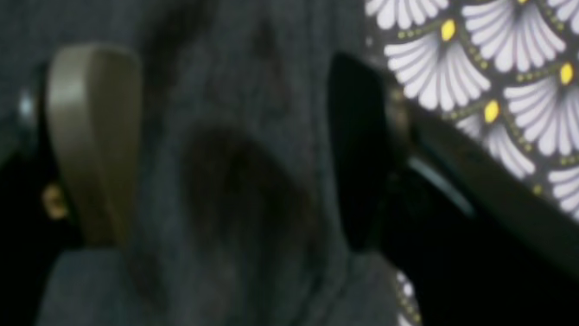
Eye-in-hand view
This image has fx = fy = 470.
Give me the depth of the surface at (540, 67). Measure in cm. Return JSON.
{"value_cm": 15.1}
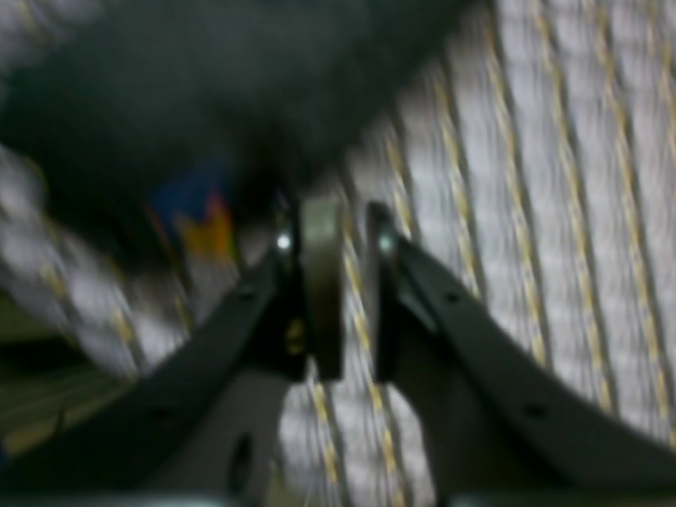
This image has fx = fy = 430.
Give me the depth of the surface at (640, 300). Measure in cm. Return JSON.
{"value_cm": 19.6}
